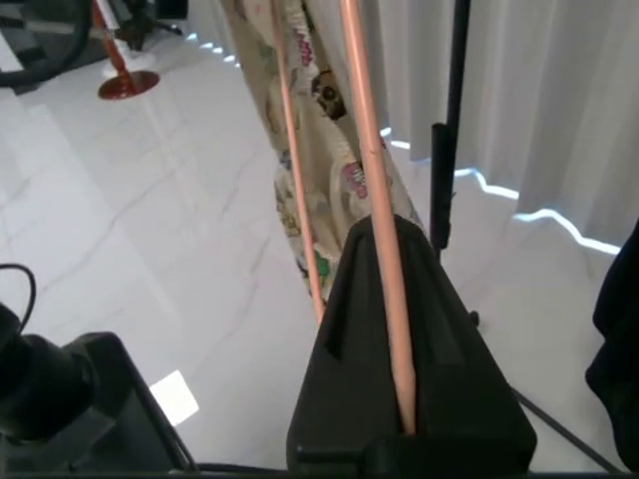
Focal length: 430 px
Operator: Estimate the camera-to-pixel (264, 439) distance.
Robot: ~1.13 m.
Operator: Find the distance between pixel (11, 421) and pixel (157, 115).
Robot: ~2.42 m.
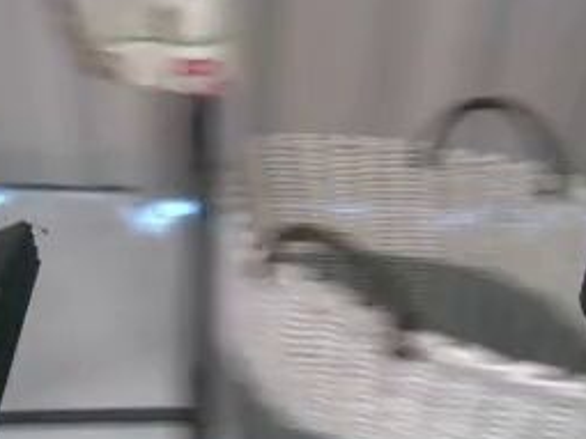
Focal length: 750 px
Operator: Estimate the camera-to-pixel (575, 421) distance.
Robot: ~0.53 m.
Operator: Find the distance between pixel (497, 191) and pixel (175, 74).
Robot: ~0.40 m.
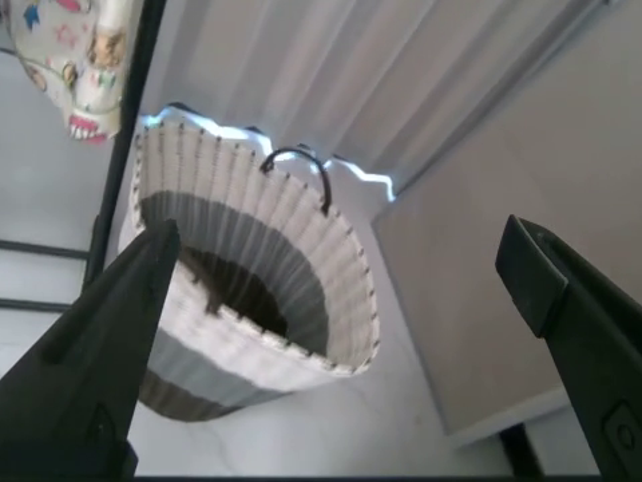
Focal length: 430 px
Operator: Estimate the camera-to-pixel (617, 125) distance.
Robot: ~1.11 m.
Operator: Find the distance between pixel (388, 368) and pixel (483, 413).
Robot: ~0.28 m.
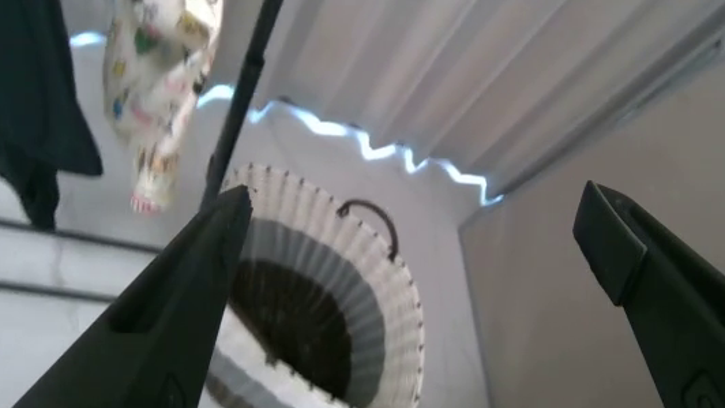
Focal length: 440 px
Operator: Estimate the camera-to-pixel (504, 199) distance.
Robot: ~1.60 m.
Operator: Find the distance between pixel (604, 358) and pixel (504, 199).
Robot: ~0.64 m.
